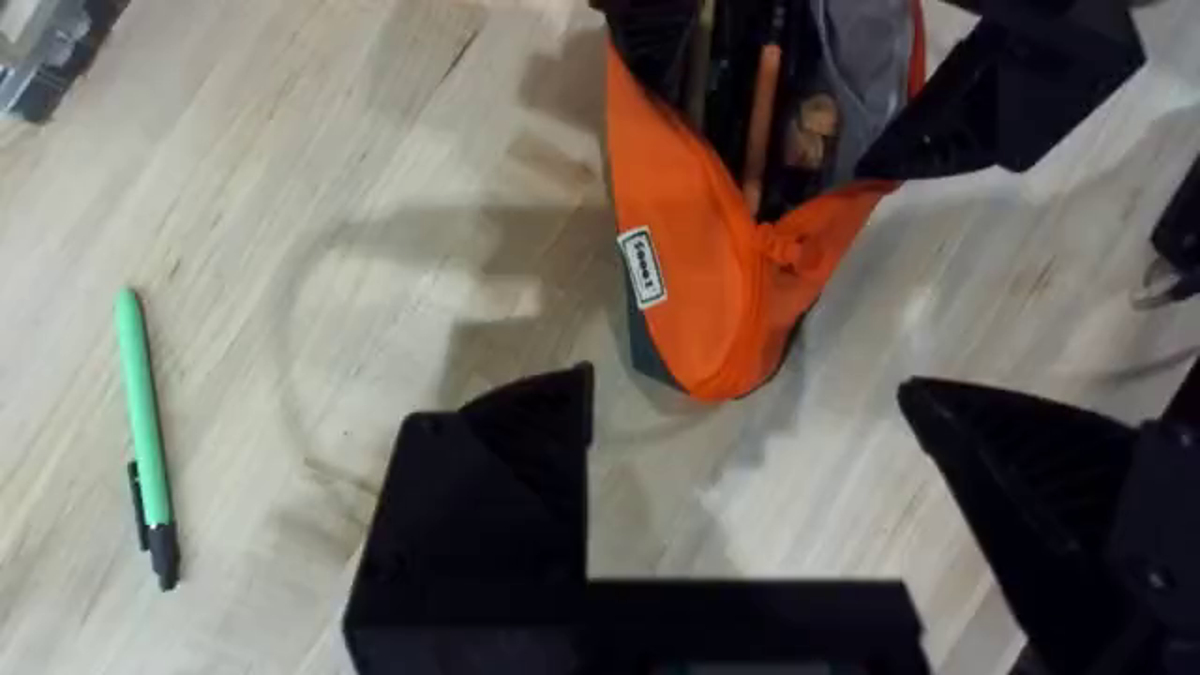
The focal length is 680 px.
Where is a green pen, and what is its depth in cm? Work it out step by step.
Location: (145, 435)
Opposite edges: (120, 291), (166, 590)
Span in pixels = sqrt((166 - 120)^2 + (590 - 291)^2) = 303 px
Physical span ≈ 14.4 cm
Distance = focal length * physical span / span in pixels = 680 * 14.4 / 303 = 32.3 cm
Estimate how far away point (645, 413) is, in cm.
36.6
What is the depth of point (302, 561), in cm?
34.4
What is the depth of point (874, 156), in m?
0.29
